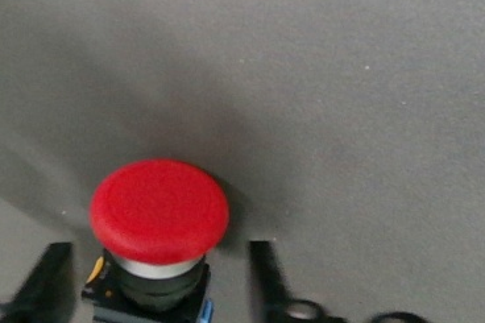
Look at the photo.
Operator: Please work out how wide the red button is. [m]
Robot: Best guess: 0.038 m.
